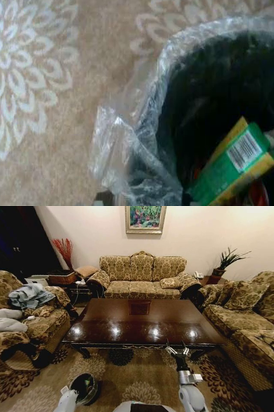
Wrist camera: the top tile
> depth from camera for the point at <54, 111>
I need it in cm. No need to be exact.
about 53 cm
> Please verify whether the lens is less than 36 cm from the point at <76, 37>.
no
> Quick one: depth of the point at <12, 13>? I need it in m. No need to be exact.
about 0.63 m
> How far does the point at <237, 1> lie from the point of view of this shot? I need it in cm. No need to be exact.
about 55 cm
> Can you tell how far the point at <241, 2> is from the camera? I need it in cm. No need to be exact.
about 54 cm
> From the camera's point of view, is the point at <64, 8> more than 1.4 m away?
no
